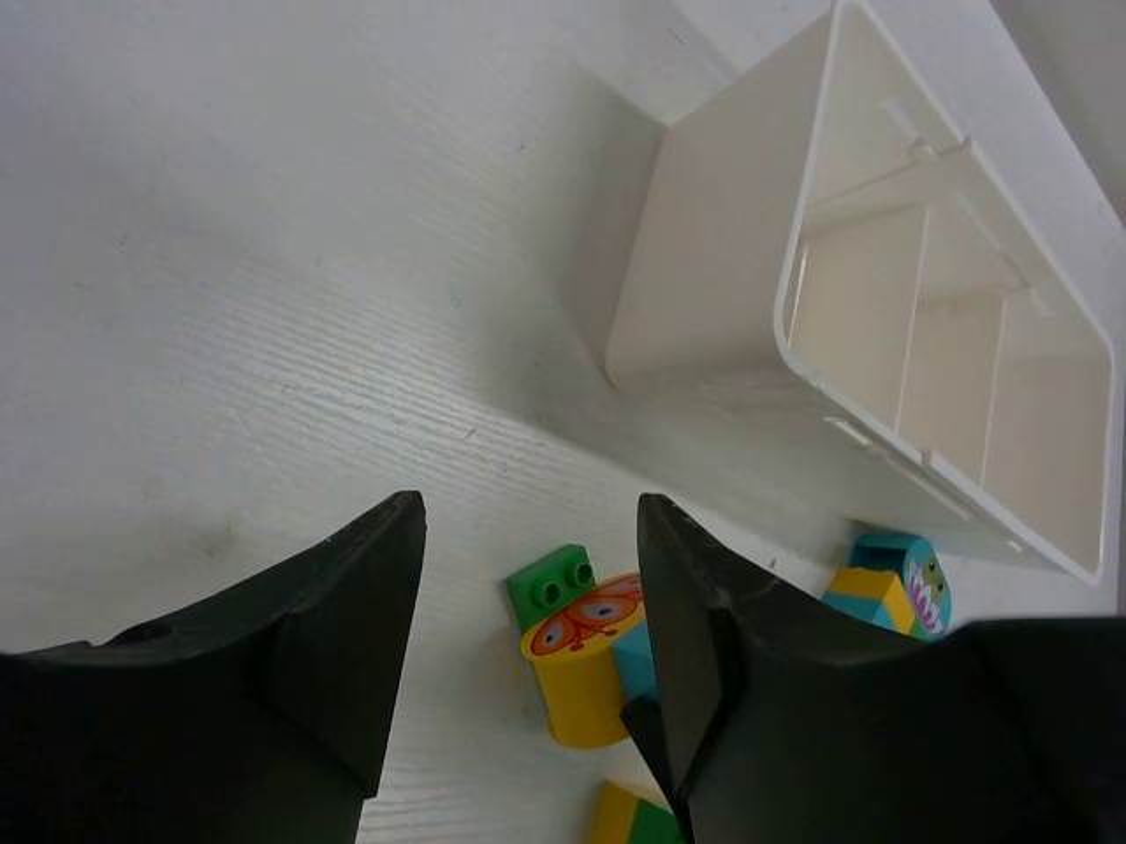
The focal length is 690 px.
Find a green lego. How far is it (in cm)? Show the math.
Location: (556, 579)
Opposite edges: (512, 607), (589, 558)
Size in the image = √((589 - 512)² + (607 - 558)²) = 91 px
True size ≈ 3.4 cm
Depth = focal length × true size / size in the image = 690 × 3.4 / 91 = 25.8 cm
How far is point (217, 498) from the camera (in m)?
0.189
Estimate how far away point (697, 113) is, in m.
0.282
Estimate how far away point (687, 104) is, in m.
0.314
